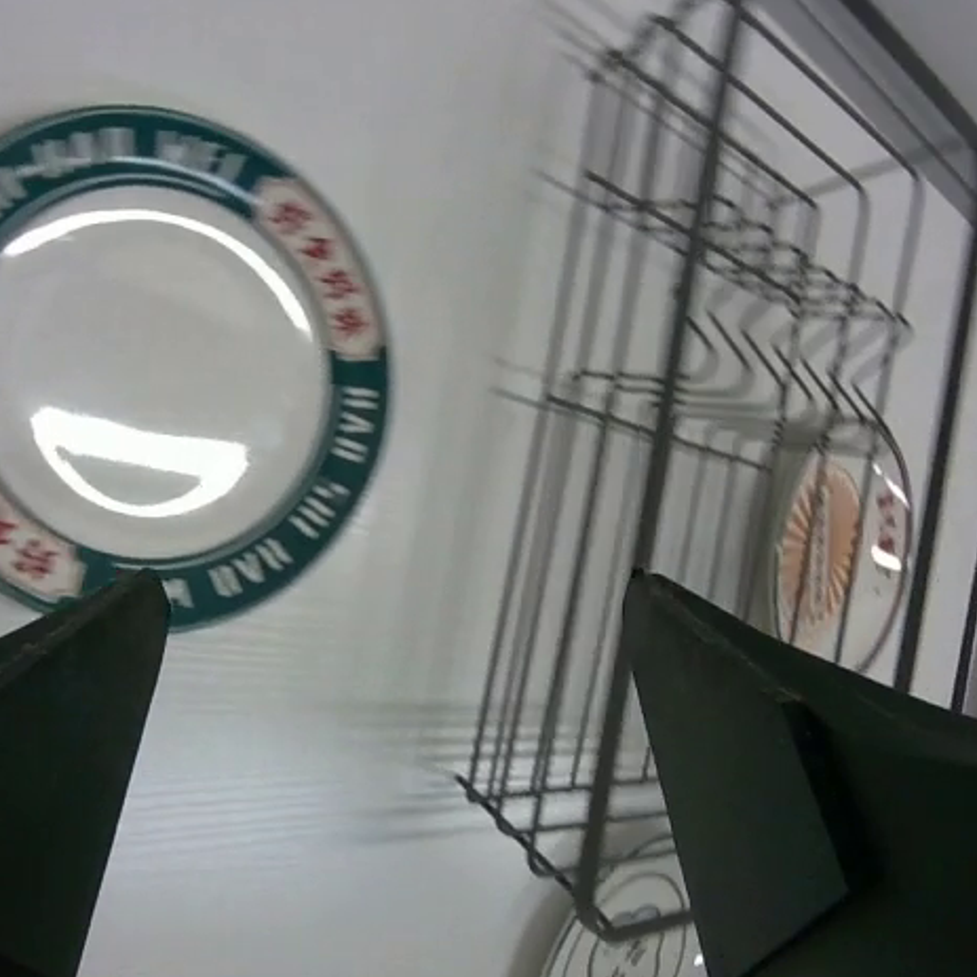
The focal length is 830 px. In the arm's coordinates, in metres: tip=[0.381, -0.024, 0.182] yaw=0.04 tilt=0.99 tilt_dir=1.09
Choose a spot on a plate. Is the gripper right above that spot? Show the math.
Plate: pixel (131, 368)
Spot straight below the gripper: (103, 517)
Offset right in the image ≈ 0.010 m
Offset up in the image ≈ 0.053 m
Image right, in the arm's axes = (cos(yaw), sin(yaw)) = (cos(0.04), sin(0.04)) = (0.999, 0.040)
Image up, in the arm's axes = (-sin(yaw), cos(yaw)) = (-0.040, 0.999)
Move = offset right × image right + offset up × image up = 0.010 × (0.999, 0.040) + 0.053 × (-0.040, 0.999) = (0.008, 0.053) m
New position = tip + move = (0.381, -0.024) + (0.008, 0.053) = (0.389, 0.029) m
Length of the move = √(0.008² + 0.053²) = 0.054 m
Lined up (within 0.02 m)? 0.054 ≥ 0.02, so no
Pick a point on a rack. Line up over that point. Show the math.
Rack: pixel (750, 212)
Spot straight below the gripper: (103, 517)
Offset right in the image ≈ 0.384 m
Offset up in the image ≈ 0.165 m
Image right, in the arm's axes = (cos(yaw), sin(yaw)) = (cos(0.04), sin(0.04)) = (0.999, 0.040)
Image up, in the arm's axes = (-sin(yaw), cos(yaw)) = (-0.040, 0.999)
Move = offset right × image right + offset up × image up = 0.384 × (0.999, 0.040) + 0.165 × (-0.040, 0.999) = (0.377, 0.180) m
New position = tip + move = (0.381, -0.024) + (0.377, 0.180) = (0.758, 0.156) m
Length of the move = √(0.377² + 0.180²) = 0.418 m
Lined up to begin with (within 0.02 m)? 0.418 ≥ 0.02, so no
